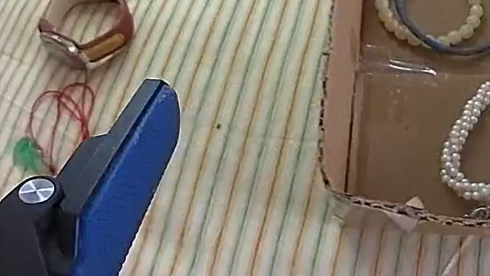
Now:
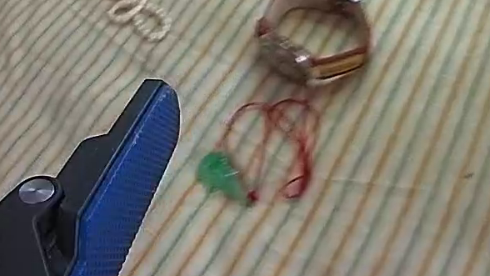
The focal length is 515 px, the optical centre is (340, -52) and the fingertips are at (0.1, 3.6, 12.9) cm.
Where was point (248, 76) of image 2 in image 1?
[43, 70]
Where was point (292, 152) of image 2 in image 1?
[77, 127]
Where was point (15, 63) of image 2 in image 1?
out of view
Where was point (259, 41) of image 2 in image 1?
[42, 38]
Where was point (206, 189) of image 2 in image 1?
[21, 169]
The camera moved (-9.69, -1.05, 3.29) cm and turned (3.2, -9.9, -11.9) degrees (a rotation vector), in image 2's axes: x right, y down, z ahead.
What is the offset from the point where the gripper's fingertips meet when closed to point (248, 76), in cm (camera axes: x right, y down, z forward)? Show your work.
In image 1: (43, 70)
Lens distortion: too large to triangulate
Estimated depth ≈ 25.8 cm
Right of the camera ≈ -4.8 cm
Down from the camera ≈ 6.6 cm
From the fingertips = (right, down, depth) − fingertips = (-4.8, 6.6, 25.8) − (0.1, 3.6, 12.9) = (-4.9, 3.0, 12.9) cm
Is that point where the fingertips would close? no
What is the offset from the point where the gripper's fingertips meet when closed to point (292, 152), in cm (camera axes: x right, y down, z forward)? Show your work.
In image 1: (77, 127)
Lens distortion: too large to triangulate
Estimated depth ≈ 22.7 cm
Right of the camera ≈ -2.2 cm
Down from the camera ≈ 9.5 cm
From the fingertips = (right, down, depth) − fingertips = (-2.2, 9.5, 22.7) − (0.1, 3.6, 12.9) = (-2.3, 5.9, 9.8) cm
Is that point where the fingertips would close? no
